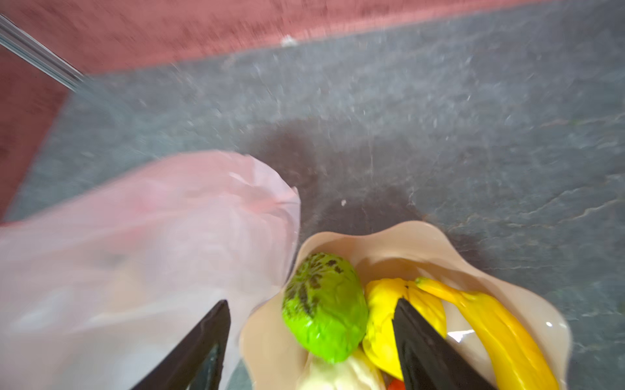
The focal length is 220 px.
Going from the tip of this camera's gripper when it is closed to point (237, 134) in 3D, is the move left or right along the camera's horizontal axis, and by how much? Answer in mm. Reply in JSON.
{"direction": "left", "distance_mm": 115}

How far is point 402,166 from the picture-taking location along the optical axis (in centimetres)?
27.8

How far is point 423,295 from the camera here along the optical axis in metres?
0.167

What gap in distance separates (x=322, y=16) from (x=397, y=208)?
335 millimetres

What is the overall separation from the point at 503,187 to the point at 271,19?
427mm

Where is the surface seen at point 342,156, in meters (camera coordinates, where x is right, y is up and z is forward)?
(0.047, 0.042, 0.302)

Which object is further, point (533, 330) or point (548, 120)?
point (548, 120)

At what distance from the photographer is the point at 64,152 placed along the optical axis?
453 mm

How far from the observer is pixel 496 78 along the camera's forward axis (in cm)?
28.6

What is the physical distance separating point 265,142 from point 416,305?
0.275m

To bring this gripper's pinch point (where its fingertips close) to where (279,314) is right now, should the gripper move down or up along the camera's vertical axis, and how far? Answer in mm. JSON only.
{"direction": "down", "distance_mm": 61}

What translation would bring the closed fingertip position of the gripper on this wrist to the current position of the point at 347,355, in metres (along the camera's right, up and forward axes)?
(0.029, -0.060, 0.062)

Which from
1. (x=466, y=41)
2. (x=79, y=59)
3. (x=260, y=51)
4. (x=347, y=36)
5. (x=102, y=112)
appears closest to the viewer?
(x=466, y=41)

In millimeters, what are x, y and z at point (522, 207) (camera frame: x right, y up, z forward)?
(228, -18, 233)

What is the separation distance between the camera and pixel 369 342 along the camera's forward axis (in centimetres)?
17.4

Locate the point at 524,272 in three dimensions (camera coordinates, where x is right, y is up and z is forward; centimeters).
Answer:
(21.2, -7.6, 21.6)

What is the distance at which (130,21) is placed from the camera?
42.4cm

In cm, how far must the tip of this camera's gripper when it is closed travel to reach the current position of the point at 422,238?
13.9

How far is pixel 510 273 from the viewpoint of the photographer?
0.715ft

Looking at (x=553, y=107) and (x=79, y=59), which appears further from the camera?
(x=79, y=59)

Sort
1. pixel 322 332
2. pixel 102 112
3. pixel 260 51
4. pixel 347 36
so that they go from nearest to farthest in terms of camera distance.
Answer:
pixel 322 332, pixel 347 36, pixel 260 51, pixel 102 112

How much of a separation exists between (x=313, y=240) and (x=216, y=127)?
275mm

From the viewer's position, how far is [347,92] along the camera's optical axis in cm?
33.4

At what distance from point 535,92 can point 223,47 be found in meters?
0.508

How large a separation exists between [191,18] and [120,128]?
0.243 m

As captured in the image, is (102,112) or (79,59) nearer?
(102,112)

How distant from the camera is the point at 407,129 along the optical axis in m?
0.292
